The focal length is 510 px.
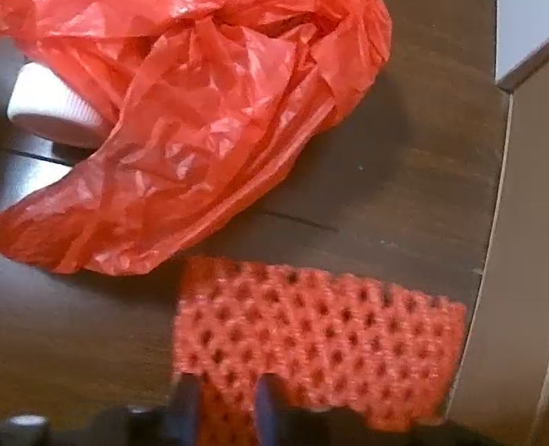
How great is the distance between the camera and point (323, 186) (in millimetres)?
192

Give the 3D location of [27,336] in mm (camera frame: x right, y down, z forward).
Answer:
(-90, 41, 169)

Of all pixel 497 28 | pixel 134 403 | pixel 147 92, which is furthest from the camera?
pixel 497 28

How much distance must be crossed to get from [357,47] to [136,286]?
11.0cm

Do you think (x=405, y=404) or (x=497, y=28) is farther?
(x=497, y=28)

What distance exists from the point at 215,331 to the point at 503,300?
0.343 ft

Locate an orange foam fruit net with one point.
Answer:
(311, 341)

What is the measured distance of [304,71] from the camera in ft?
0.476

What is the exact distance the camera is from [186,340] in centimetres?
17.0

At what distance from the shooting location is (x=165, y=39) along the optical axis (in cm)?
13.7

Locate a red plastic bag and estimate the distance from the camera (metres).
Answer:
(214,72), 0.141 metres

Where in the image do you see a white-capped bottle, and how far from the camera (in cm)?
[53, 107], 14.2 cm

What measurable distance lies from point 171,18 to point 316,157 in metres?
0.080

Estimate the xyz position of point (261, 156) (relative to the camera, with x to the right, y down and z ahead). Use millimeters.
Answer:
(-4, -19, 147)

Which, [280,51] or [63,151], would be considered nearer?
[280,51]

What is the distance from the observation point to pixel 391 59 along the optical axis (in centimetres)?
20.6

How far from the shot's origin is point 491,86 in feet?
0.693

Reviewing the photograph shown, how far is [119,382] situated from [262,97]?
0.361ft

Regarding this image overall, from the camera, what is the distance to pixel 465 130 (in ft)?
0.673

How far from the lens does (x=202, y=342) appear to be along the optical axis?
0.169 metres
